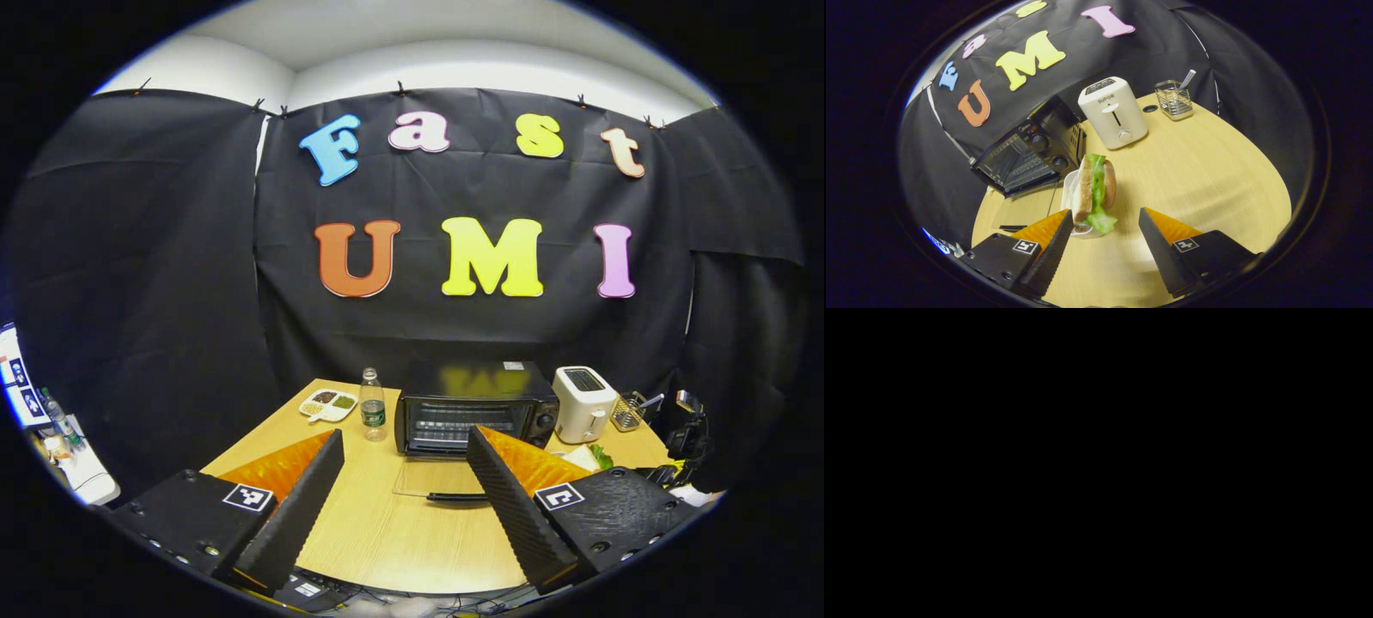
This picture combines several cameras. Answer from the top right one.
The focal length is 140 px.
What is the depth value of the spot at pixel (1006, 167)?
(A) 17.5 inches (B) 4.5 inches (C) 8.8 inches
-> A
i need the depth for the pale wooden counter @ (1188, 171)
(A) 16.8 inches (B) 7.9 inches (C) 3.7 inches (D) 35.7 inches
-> B
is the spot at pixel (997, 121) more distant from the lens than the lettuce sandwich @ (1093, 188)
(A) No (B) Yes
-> B
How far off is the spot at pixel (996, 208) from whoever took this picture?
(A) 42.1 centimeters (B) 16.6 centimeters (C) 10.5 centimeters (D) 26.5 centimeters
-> A
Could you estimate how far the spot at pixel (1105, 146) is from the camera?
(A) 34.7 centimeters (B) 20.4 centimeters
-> A
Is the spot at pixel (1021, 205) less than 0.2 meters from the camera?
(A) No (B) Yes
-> A
